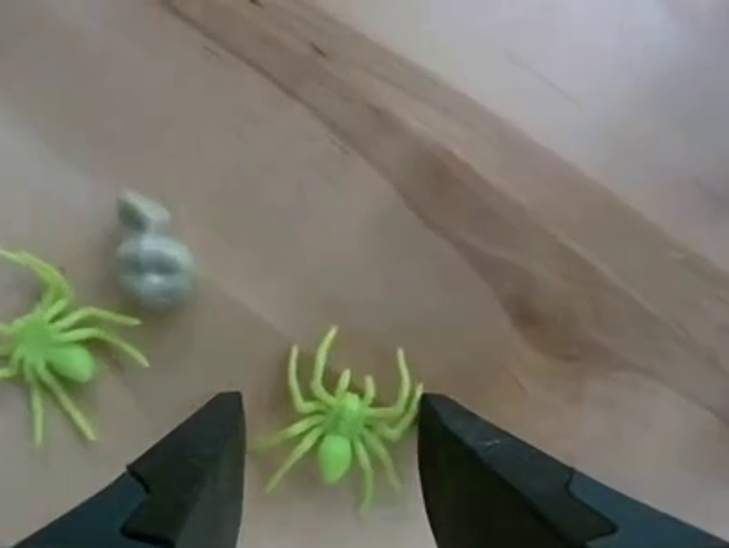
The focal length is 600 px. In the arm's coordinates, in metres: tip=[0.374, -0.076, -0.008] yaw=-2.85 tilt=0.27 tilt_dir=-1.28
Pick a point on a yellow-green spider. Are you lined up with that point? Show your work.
Yellow-green spider: pixel (343, 416)
Spot straight below the gripper: (344, 425)
Offset right in the picture ≈ 0.000 m
Offset up in the picture ≈ 0.002 m
Picture right, in the arm's axes = (cos(yaw), sin(yaw)) = (cos(-2.85), sin(-2.85)) = (-0.958, -0.287)
Picture up, in the arm's axes = (-sin(yaw), cos(yaw)) = (0.287, -0.958)
Move = offset right × picture right + offset up × picture up = 0.000 × (-0.958, -0.287) + 0.002 × (0.287, -0.958) = (0.001, -0.002) m
Goal = tip + move = (0.374, -0.076) + (0.001, -0.002) = (0.375, -0.078) m
Length of the move = √(0.001² + (-0.002)²) = 0.002 m
Lined up (within 0.02 m)? 0.002 < 0.02, so yes
